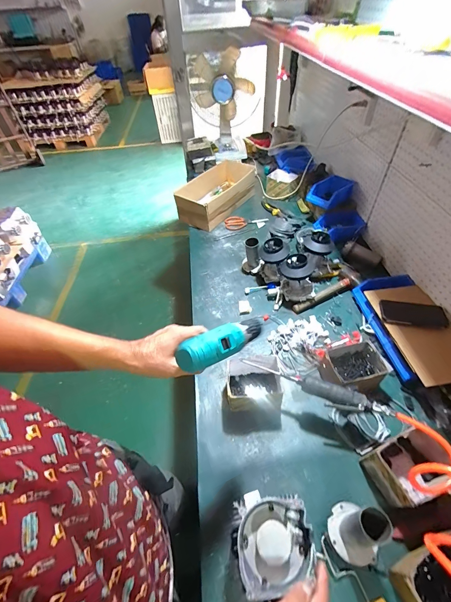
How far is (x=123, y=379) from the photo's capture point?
1582 mm

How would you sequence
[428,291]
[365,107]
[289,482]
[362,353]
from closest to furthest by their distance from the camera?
[289,482], [362,353], [428,291], [365,107]

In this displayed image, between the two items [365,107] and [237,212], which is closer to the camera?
[365,107]

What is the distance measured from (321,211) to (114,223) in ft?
6.696

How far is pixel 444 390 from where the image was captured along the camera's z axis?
0.729 m

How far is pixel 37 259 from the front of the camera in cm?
228.8

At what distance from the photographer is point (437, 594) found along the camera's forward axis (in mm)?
510

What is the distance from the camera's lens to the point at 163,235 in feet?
8.287

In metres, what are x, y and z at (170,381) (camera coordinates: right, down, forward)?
(-0.306, 0.451, 1.572)

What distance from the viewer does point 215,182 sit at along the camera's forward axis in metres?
1.476

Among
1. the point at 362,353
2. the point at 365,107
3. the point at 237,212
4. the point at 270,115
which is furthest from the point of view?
the point at 270,115

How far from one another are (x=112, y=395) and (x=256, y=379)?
1.074 m

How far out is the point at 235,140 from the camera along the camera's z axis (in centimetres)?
204.5

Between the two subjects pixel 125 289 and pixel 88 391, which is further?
pixel 125 289

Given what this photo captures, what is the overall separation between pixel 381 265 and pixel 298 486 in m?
0.816

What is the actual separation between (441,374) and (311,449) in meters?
0.384

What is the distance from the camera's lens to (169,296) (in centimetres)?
205.2

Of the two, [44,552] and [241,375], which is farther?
[241,375]

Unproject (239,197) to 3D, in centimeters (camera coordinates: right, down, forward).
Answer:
(7.1, -51.8, 141.2)

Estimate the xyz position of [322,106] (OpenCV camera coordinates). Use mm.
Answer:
(666, -1344, 1939)

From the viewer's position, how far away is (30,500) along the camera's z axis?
195 mm

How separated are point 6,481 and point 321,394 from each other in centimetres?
62.0

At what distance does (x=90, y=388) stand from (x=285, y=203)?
4.830 feet
